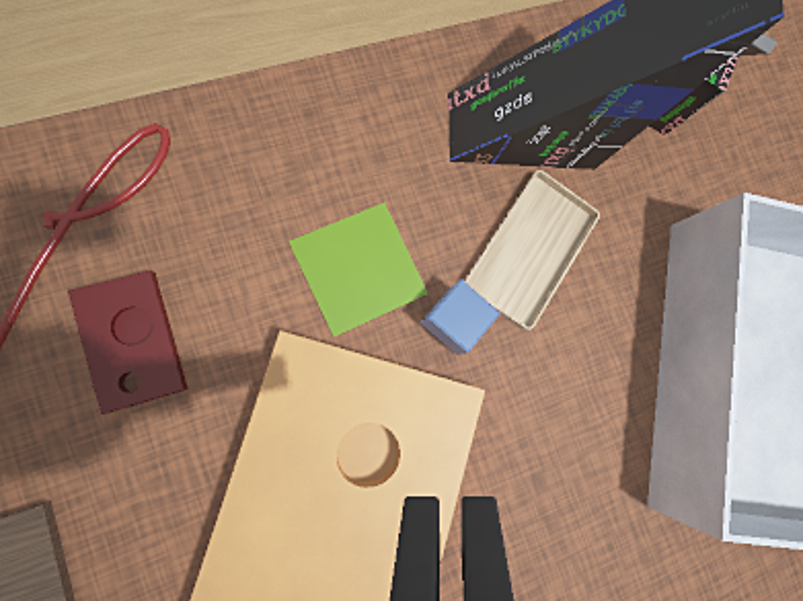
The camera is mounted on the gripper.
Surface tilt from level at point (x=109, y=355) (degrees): 0°
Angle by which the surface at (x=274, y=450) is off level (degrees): 0°
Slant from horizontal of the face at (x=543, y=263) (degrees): 0°
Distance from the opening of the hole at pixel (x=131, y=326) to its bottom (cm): 0.5cm
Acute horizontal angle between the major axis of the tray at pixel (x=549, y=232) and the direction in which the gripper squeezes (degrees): 57°
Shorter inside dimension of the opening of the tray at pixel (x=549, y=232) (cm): 5.3cm
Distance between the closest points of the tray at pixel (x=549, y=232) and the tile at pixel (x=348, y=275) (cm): 2.4cm
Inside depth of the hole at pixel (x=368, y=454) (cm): 1.5cm
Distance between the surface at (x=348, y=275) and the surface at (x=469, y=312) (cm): 8.3cm
